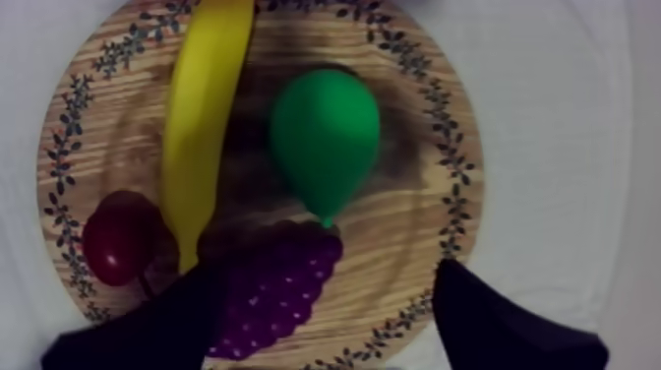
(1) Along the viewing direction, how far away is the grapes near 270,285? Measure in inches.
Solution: roughly 8.4 in
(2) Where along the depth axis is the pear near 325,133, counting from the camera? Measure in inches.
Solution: roughly 7.5 in
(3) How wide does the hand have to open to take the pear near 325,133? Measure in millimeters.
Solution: roughly 62 mm
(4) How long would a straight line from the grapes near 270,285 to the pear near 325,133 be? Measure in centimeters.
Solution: roughly 9.4 cm
